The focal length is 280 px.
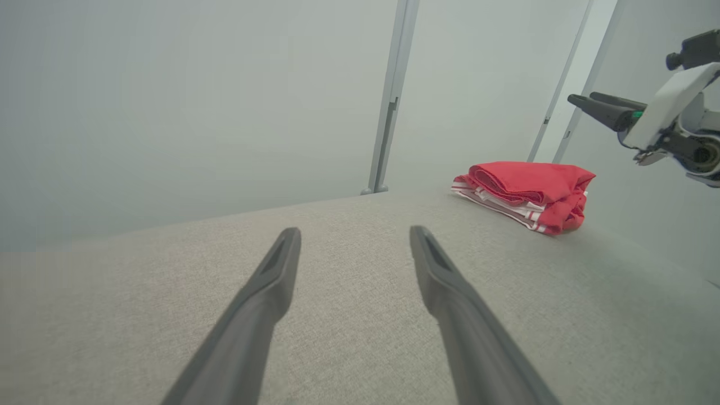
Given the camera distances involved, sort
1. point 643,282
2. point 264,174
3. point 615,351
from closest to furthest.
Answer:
point 615,351 → point 643,282 → point 264,174

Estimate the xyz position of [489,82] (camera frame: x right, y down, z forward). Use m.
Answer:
(0.467, -0.484, 0.973)

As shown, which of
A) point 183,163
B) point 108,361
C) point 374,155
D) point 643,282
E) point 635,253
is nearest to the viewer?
point 108,361

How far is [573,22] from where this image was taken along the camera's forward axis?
3.500ft

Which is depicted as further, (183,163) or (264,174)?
(264,174)

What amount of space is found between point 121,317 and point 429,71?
35.40 inches

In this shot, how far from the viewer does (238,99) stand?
1.885 feet

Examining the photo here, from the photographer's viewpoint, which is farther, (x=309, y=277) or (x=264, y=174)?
(x=264, y=174)

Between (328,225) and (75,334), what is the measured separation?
23.5cm

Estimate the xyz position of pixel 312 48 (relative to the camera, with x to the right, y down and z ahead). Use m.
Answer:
(-0.107, -0.381, 0.614)

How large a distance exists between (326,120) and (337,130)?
4.2cm

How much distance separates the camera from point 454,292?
0.075m

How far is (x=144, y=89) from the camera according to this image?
48.5 centimetres

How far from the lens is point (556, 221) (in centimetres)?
40.2

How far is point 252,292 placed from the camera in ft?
0.228

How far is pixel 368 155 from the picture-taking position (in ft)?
2.703

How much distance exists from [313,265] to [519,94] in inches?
47.46

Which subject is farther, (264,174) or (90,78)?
(264,174)

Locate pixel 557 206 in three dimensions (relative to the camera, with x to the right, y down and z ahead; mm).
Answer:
(310, -16, 425)

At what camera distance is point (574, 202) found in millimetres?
472

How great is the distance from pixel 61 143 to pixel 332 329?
0.596 meters

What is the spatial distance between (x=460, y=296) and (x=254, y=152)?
2.132 ft

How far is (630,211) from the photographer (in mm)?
1049
